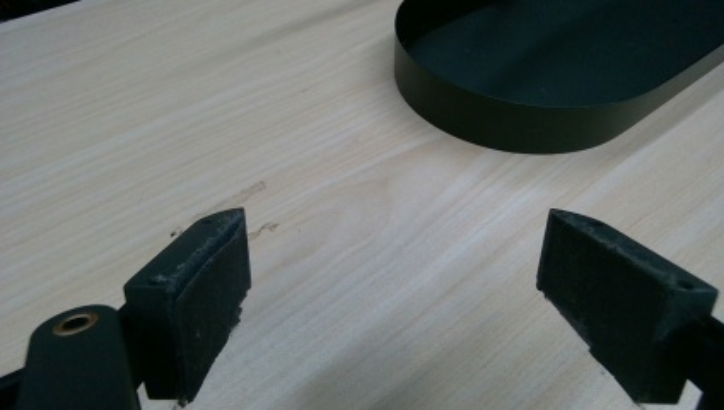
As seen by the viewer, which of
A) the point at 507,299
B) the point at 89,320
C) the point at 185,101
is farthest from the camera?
the point at 185,101

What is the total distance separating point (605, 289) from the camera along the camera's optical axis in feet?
0.26

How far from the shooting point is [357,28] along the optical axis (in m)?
0.28

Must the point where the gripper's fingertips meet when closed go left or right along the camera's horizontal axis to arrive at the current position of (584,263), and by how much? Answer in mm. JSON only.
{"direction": "right", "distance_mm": 41}

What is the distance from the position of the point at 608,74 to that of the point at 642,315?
21.2 cm

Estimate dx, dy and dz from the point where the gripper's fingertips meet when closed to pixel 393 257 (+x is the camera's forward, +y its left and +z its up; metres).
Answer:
(0.050, -0.004, -0.015)

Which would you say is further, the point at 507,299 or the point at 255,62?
the point at 255,62

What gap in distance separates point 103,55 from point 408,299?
0.29 m

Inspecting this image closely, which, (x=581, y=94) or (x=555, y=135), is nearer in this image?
(x=555, y=135)

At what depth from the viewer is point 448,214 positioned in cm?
17.5

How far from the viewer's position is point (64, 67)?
27.0 cm

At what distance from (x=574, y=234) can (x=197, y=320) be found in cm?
8.3

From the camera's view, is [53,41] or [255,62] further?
[53,41]

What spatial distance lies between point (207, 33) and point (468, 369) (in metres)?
0.29

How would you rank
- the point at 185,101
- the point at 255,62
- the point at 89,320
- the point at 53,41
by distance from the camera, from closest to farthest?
the point at 89,320 → the point at 185,101 → the point at 255,62 → the point at 53,41

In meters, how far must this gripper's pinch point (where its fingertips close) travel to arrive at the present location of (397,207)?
0.07

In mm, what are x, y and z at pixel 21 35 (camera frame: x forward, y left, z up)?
(301, 278, 139)

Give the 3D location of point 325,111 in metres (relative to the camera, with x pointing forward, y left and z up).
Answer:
(0.223, 0.022, 0.056)

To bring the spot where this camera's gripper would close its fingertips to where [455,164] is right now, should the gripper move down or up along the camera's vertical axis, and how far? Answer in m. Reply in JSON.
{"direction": "up", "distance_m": 0.029}

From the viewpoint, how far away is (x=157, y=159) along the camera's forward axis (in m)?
0.21

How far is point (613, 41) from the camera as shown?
24.7cm

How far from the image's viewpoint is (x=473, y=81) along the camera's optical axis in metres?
0.23

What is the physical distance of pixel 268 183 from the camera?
192mm

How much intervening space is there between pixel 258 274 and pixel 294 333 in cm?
3.2

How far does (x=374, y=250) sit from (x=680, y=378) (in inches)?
4.40

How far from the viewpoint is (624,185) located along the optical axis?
179 millimetres

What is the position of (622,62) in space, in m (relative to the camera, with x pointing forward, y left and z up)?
(0.233, -0.165, 0.091)
